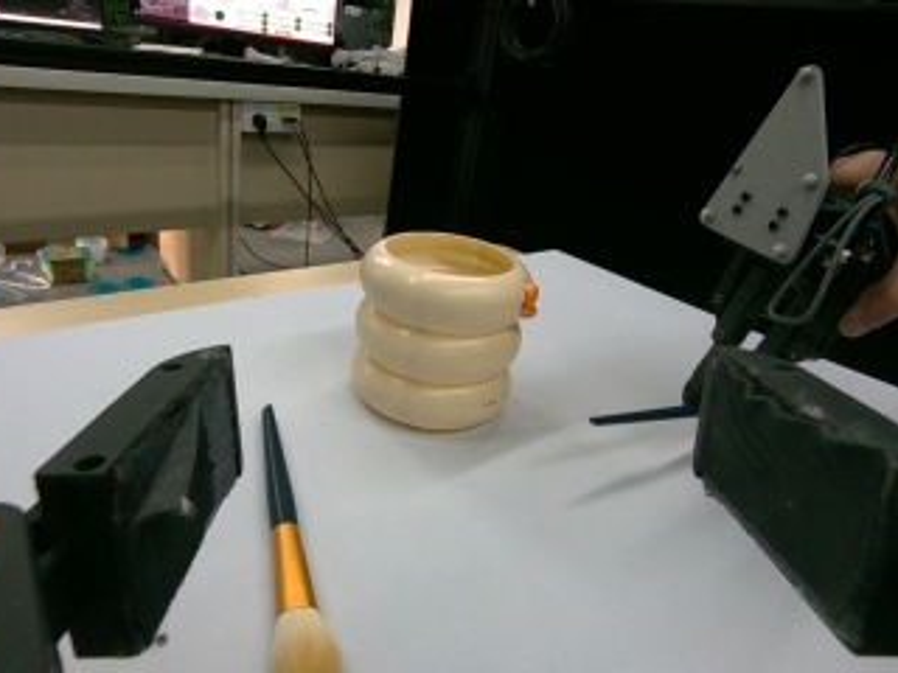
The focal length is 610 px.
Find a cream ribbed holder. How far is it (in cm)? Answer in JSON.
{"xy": [447, 301], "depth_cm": 32.6}
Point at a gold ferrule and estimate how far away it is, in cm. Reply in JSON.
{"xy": [296, 587], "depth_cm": 24.4}
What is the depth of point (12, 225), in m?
1.433
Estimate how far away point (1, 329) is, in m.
0.447
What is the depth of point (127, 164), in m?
1.514
